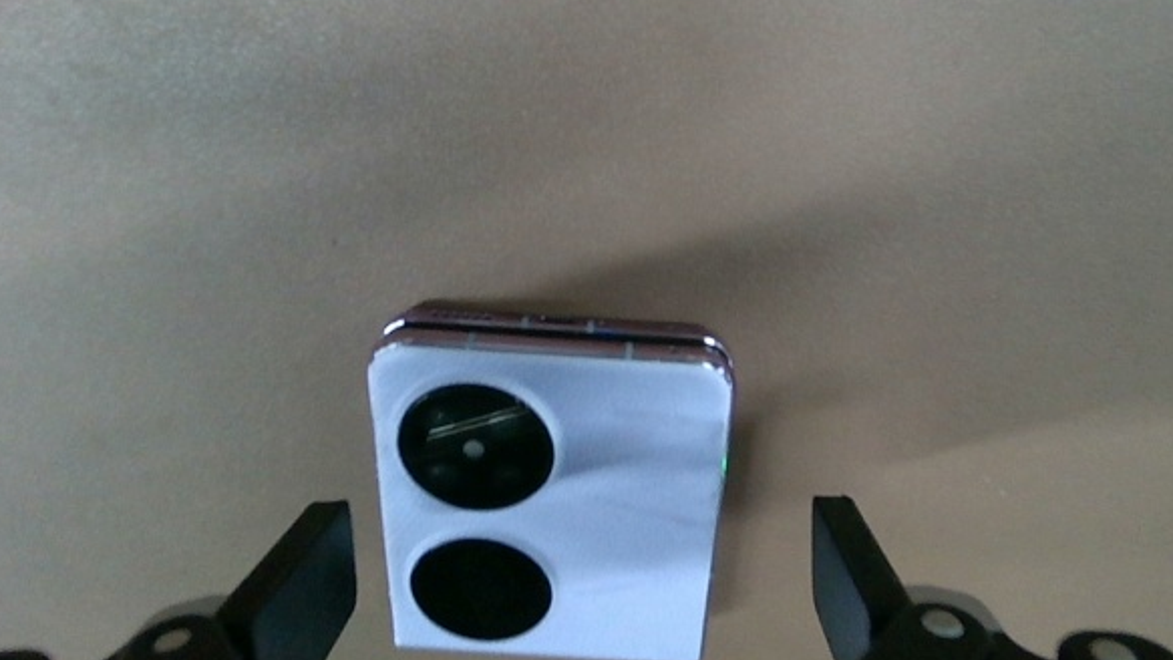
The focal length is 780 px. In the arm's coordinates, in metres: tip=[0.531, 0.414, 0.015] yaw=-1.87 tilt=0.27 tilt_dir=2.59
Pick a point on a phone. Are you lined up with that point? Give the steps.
Phone: at (552, 447)
Spot straight below the gripper: (583, 509)
Error right in the picture ≈ -0.006 m
Error up in the picture ≈ 0.016 m
Picture right, in the arm's axes = (cos(yaw), sin(yaw)) = (cos(-1.87), sin(-1.87)) = (-0.295, -0.956)
Picture up, in the arm's axes = (-sin(yaw), cos(yaw)) = (0.956, -0.295)
Move = error right × picture right + error up × picture up = -0.006 × (-0.295, -0.956) + 0.016 × (0.956, -0.295) = (0.017, 0.001) m
New position = tip + move = (0.531, 0.414) + (0.017, 0.001) = (0.548, 0.415) m
Distance to move = √(0.017² + 0.001²) = 0.017 m
Lined up (within 0.02 m)? 0.017 < 0.02, so yes
